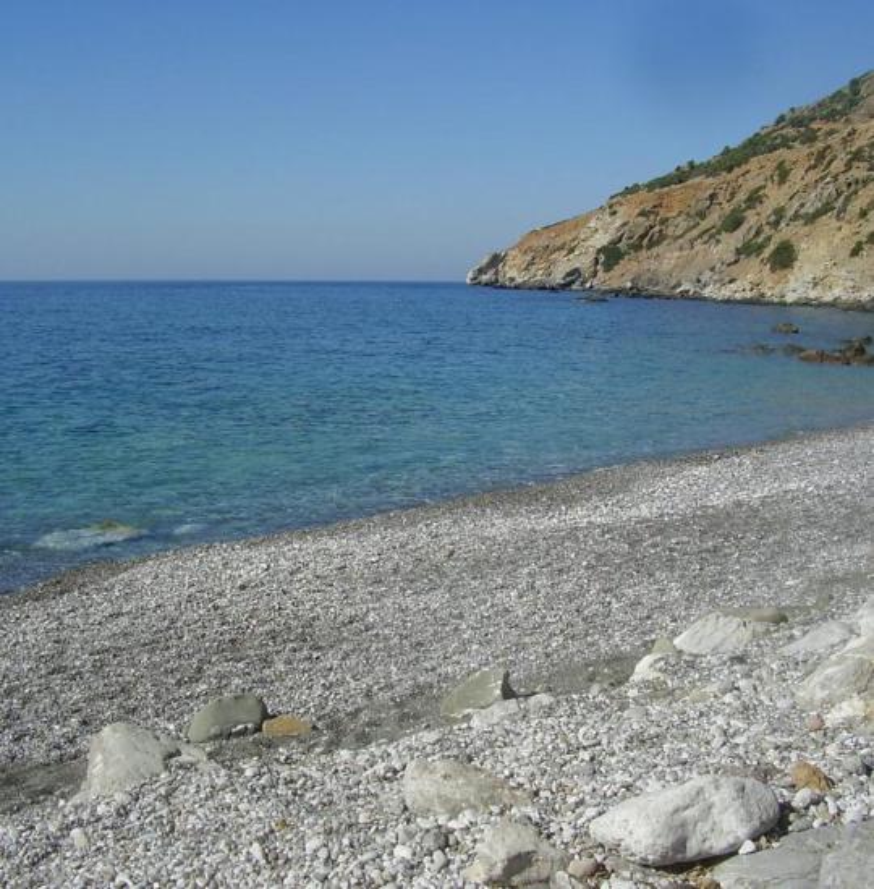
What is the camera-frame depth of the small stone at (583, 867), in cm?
656.6
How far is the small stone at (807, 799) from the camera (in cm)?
700.8
